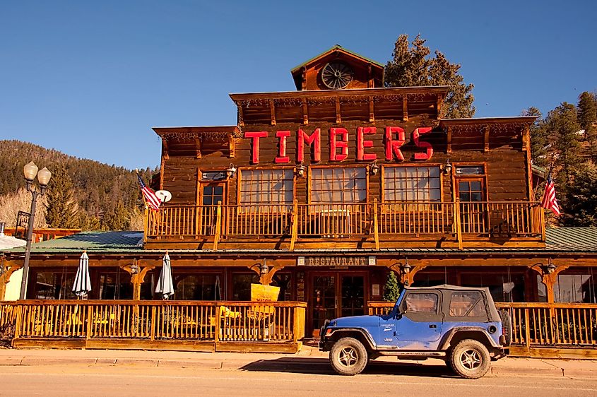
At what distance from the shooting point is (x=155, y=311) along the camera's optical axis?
16.1 meters

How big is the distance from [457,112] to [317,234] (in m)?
28.7

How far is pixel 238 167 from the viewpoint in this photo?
20172 mm

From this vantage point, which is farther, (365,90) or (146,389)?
(365,90)

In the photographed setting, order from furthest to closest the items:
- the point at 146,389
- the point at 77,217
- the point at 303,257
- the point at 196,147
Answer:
1. the point at 77,217
2. the point at 196,147
3. the point at 303,257
4. the point at 146,389

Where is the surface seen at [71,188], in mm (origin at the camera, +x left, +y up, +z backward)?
(25142, 1136, -66625)

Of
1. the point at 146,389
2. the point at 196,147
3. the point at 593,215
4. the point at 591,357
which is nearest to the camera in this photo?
the point at 146,389

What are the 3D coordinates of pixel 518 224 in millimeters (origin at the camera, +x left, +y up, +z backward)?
(-6511, -783, -17750)

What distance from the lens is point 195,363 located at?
43.2 feet

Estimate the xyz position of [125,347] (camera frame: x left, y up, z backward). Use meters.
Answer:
(4.39, -3.78, -15.26)

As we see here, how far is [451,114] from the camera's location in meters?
43.2

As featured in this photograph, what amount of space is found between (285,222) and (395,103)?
17.7 ft

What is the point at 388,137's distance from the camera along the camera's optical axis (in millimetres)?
19750

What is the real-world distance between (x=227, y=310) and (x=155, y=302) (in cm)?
186

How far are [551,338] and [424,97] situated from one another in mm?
8634

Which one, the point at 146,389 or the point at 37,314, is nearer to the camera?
the point at 146,389

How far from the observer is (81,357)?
1386 centimetres

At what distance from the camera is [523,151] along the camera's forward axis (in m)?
18.9

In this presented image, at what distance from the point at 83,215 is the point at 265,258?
192 feet

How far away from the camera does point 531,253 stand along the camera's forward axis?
1622cm

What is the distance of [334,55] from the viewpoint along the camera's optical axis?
21.0 m

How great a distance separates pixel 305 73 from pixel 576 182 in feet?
76.7
